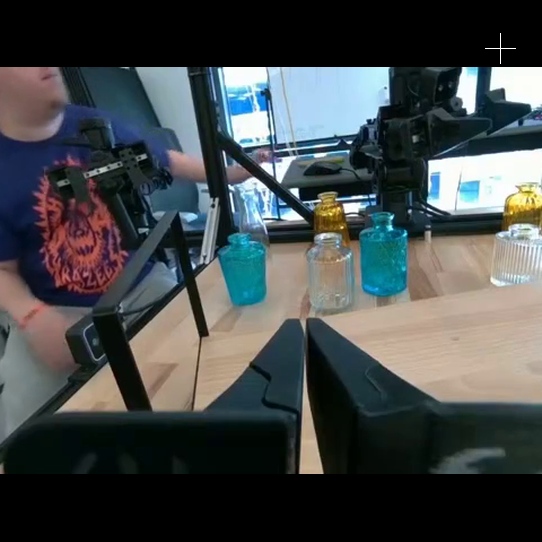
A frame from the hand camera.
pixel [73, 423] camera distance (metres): 0.034
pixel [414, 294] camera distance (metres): 0.500
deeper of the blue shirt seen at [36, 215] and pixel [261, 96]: pixel [261, 96]
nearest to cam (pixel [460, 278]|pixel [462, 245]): pixel [460, 278]
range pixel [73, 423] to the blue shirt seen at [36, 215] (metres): 0.795
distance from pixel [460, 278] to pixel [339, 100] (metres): 2.883
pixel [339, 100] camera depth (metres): 3.018
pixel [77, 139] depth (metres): 0.722
